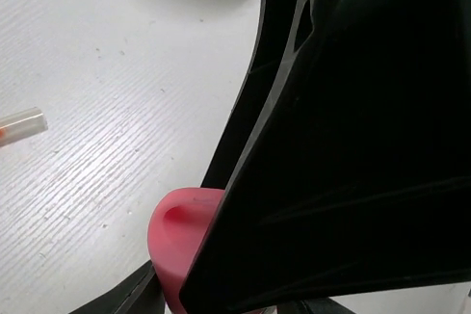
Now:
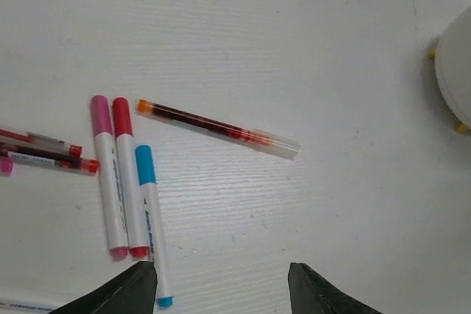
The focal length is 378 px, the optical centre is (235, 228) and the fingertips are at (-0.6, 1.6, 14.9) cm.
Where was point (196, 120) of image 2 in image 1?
out of view
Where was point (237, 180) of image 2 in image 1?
out of view
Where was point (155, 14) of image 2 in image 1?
out of view
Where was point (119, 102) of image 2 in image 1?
out of view
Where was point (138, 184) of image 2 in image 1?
out of view
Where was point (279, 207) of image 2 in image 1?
[69, 187]
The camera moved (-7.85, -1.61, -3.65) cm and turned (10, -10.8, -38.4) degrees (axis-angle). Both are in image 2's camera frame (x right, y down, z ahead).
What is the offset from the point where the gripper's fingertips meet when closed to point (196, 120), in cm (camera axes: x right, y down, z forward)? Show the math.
In image 1: out of view, so can't triangulate
Estimated depth ≈ 30.5 cm
Right of the camera = (x − centre x) × depth / focal length = (196 − 235) × 30.5 / 378 = -3.1 cm
Down from the camera = (y − centre y) × depth / focal length = (120 − 228) × 30.5 / 378 = -8.7 cm
From the fingertips = (right, down, depth) − fingertips = (-3.1, -8.7, 30.5) − (-0.6, 1.6, 14.9) = (-2.5, -10.3, 15.6) cm
Between the fingers? no
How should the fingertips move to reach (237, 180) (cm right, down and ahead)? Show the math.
In image 1: out of view, so can't triangulate
Estimated depth ≈ 31.6 cm
Right of the camera = (x − centre x) × depth / focal length = (237 − 235) × 31.6 / 378 = 0.2 cm
Down from the camera = (y − centre y) × depth / focal length = (180 − 228) × 31.6 / 378 = -4.0 cm
From the fingertips = (right, down, depth) − fingertips = (0.2, -4.0, 31.6) − (-0.6, 1.6, 14.9) = (0.8, -5.6, 16.7) cm
Between the fingers? no
